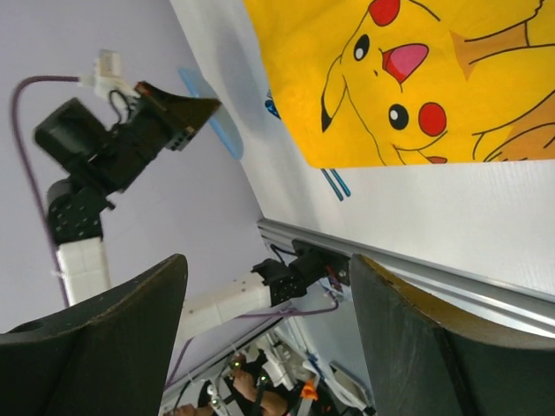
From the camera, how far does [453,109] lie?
12.71 inches

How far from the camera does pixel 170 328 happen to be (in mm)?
123

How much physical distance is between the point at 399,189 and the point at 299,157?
222mm

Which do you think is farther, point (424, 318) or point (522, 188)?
point (522, 188)

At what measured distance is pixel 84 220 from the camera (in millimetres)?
423

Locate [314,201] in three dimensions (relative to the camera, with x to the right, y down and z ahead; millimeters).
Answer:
(70, -12, 651)

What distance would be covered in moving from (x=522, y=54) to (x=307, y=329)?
2.929ft

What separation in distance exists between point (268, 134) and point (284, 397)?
119.3cm

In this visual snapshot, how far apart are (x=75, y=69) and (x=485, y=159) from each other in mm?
819

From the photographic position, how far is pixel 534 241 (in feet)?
1.060

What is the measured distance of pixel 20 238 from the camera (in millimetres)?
744

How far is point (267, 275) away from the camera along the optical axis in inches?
26.05

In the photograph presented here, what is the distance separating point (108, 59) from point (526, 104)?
1.528 ft

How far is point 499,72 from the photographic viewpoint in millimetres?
276

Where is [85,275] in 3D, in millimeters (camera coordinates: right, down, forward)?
(-253, 89, 449)

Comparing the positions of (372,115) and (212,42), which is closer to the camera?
(372,115)

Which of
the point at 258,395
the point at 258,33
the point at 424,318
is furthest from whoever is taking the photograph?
the point at 258,395

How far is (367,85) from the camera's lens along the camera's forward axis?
39.4 cm

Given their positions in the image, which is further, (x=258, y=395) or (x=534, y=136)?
(x=258, y=395)

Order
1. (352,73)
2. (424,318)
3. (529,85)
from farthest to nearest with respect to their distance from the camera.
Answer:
1. (352,73)
2. (529,85)
3. (424,318)

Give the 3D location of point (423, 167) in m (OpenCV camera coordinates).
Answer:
(0.166, -0.046, 0.392)

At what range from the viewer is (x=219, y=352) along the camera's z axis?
89.0 centimetres

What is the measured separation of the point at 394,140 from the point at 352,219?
0.639 ft
